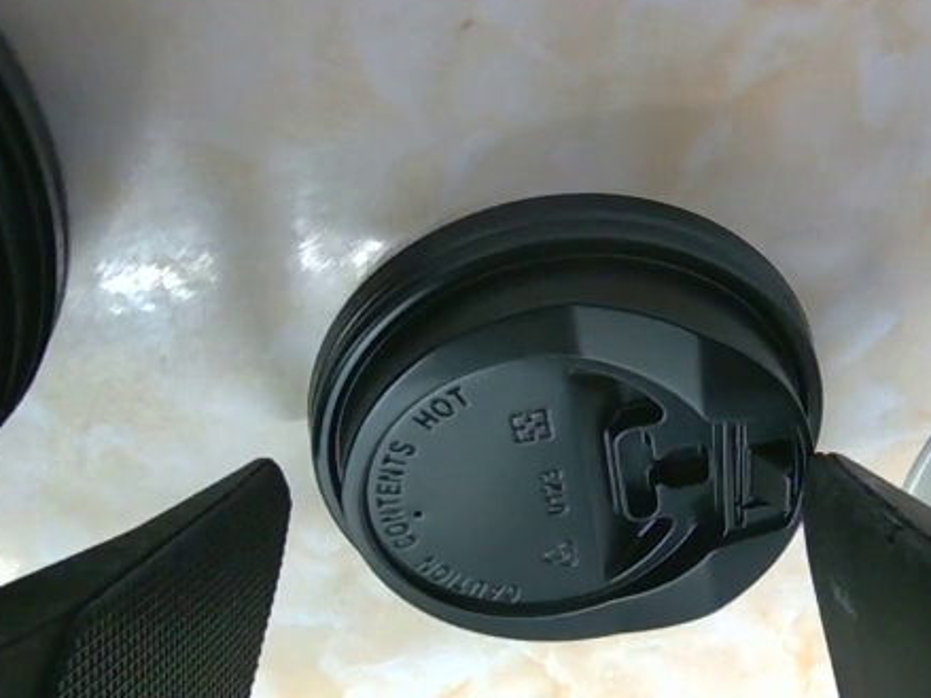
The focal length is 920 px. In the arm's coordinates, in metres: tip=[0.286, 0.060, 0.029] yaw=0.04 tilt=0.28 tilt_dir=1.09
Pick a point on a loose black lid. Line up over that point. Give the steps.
Loose black lid: at (565, 448)
Spot straight below the gripper: (543, 477)
Offset right in the picture ≈ 0.002 m
Offset up in the picture ≈ 0.011 m
Picture right, in the arm's axes = (cos(yaw), sin(yaw)) = (cos(0.04), sin(0.04)) = (0.999, 0.040)
Picture up, in the arm's axes = (-sin(yaw), cos(yaw)) = (-0.040, 0.999)
Move = offset right × picture right + offset up × picture up = 0.002 × (0.999, 0.040) + 0.011 × (-0.040, 0.999) = (0.002, 0.011) m
Goal = tip + move = (0.286, 0.060) + (0.002, 0.011) = (0.288, 0.071) m
Distance to move = √(0.002² + 0.011²) = 0.011 m
Lined up already (within 0.02 m)? 0.011 < 0.02, so yes
